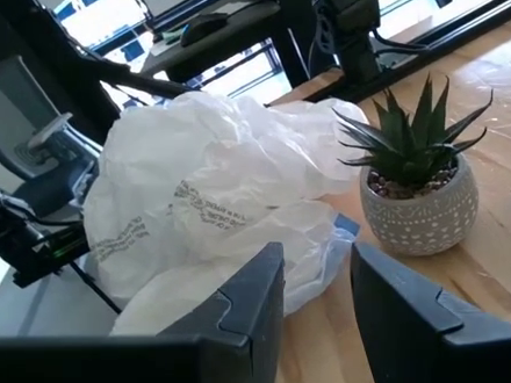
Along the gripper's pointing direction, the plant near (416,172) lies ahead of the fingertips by 0.173 meters.
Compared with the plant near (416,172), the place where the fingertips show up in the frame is lower.
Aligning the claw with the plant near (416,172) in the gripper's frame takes 0.086 meters to the right and 0.025 meters down.
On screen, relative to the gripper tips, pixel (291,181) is higher.
